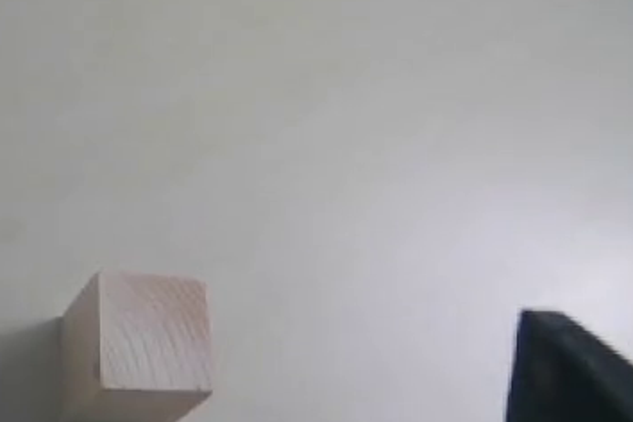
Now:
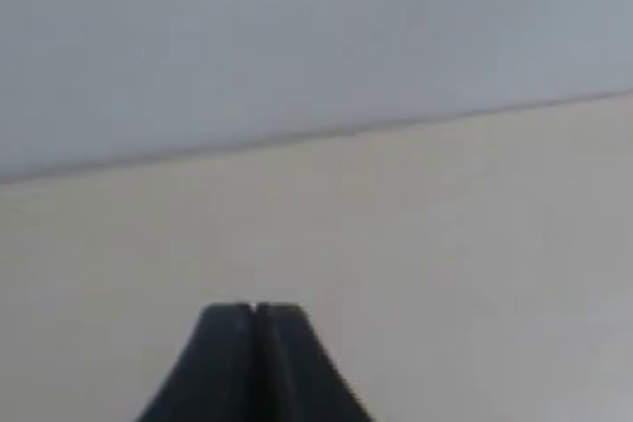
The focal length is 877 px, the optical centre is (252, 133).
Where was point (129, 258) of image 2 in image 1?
out of view
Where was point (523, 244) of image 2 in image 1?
[116, 34]
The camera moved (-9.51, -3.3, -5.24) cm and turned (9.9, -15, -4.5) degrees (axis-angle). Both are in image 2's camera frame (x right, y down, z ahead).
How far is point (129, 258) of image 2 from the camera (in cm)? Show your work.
Same point in image 1: out of view, so can't triangulate
Depth by eye ≈ 37.5 cm
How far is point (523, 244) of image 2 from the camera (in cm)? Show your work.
Same point in image 1: (116, 34)
Lens distortion: small
Without the rotation = (116, 34) rotated by (-9.9, 15, 4.5) degrees = (350, 186)
Shift in x = 350 - 523 = -173 px
Pixels from centre = 350 - 252 = 98 px
Depth = (focal length · move right - pixels from centre · move ahead) / shift = (877 · (-9.51) - 98 · (-5.24)) / (-173) = (-8340.27 - (-513.52)) / (-173) = -7826.75 / (-173) = 45.2 cm
